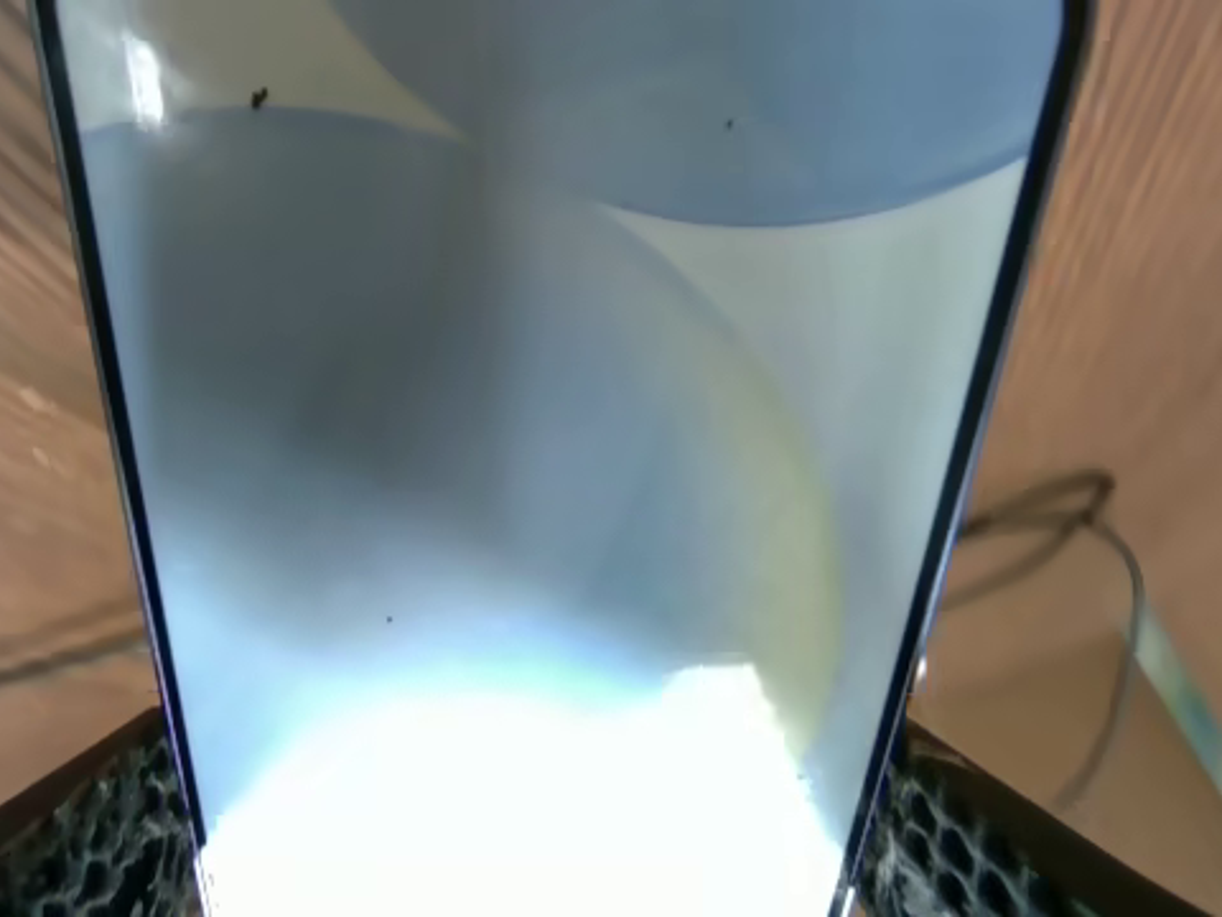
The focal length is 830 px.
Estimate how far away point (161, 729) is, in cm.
8.5
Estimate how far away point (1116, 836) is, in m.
0.787
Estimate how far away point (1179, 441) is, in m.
0.356
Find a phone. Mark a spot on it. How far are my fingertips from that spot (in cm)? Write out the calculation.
Where the fingertips would meet: at (533, 752), depth ≈ 9.5 cm
Phone: at (553, 266), depth ≈ 6.7 cm
Ahead = object depth − fingertip depth = 6.7 − 9.5 = -2.8 cm
Right of the fingertips ≈ 0.2 cm
Down from the fingertips ≈ -4.9 cm
Straight-line distance = √(ahead² + right² + down²) = √((-2.8)² + 0.2² + (-4.9)²) = 5.6 cm
